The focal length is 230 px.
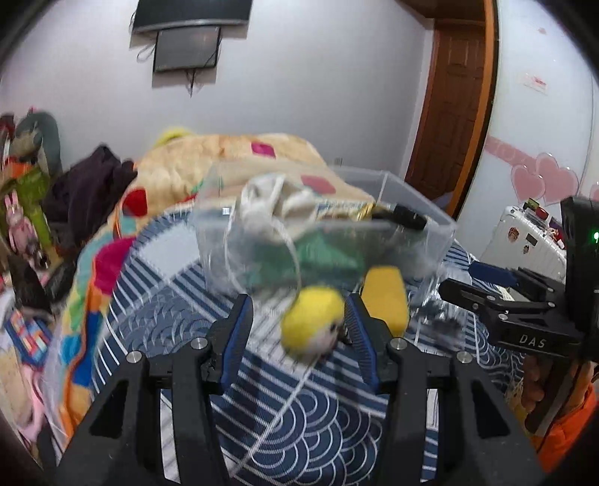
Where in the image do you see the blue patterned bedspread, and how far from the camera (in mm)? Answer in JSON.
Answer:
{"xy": [299, 411], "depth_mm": 119}

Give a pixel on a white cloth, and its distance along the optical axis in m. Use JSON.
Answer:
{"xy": [261, 197], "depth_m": 0.192}

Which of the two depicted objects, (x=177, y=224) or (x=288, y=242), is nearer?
(x=288, y=242)

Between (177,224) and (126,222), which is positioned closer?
(177,224)

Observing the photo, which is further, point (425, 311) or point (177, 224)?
point (177, 224)

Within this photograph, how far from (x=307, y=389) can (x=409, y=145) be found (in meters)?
2.453

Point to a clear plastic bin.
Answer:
[411, 232]

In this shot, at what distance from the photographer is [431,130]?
67.69 inches

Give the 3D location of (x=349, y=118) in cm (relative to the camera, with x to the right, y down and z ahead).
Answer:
(40.3, -100.3, 165.5)

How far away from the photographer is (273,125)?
4.785ft

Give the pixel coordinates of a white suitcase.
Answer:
[524, 239]

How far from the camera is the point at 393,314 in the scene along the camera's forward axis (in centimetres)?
14.5

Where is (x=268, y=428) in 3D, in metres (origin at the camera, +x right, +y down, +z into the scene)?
(-0.019, 0.114, 0.106)

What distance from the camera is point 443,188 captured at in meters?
1.756

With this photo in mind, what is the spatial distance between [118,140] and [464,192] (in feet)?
7.080

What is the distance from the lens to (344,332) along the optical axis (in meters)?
0.174

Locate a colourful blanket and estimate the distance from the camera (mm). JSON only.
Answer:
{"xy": [200, 149], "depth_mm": 659}

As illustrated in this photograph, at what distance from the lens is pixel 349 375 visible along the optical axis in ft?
0.471

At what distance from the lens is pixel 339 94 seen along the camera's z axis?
4.871 feet

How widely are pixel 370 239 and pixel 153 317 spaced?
0.194m

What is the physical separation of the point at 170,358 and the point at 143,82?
1.575m

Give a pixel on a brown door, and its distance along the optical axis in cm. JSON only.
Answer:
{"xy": [456, 111], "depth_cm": 140.5}

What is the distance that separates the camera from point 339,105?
155.1 cm
